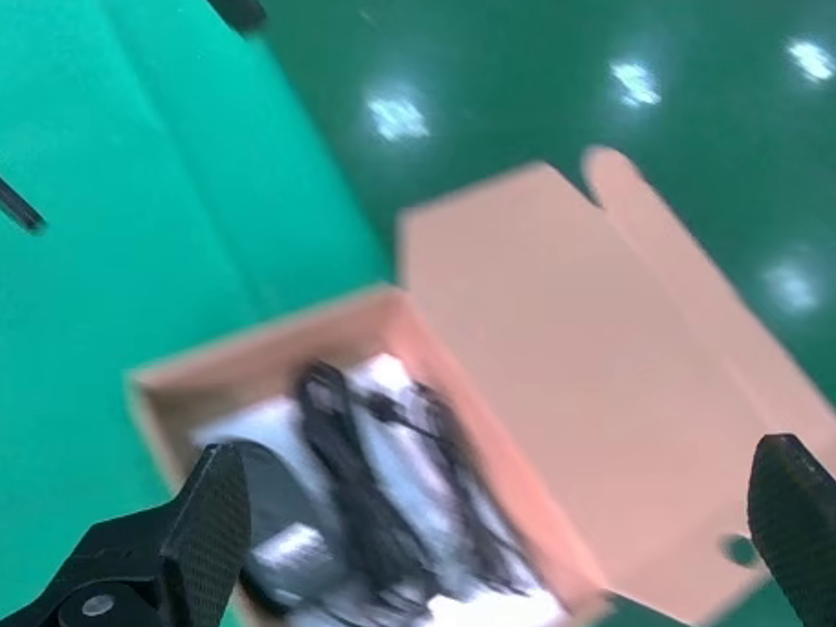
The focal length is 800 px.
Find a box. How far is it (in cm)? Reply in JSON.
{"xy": [569, 319], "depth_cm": 55.8}
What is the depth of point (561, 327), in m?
0.553
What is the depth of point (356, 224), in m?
0.630
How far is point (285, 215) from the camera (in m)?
0.614
